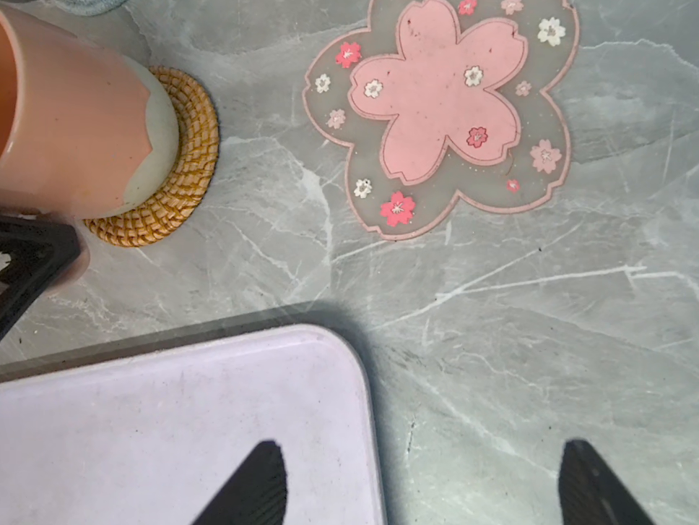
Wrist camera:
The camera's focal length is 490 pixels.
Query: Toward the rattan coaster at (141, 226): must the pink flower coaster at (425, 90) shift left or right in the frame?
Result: left
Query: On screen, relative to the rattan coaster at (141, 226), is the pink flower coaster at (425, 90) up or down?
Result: up
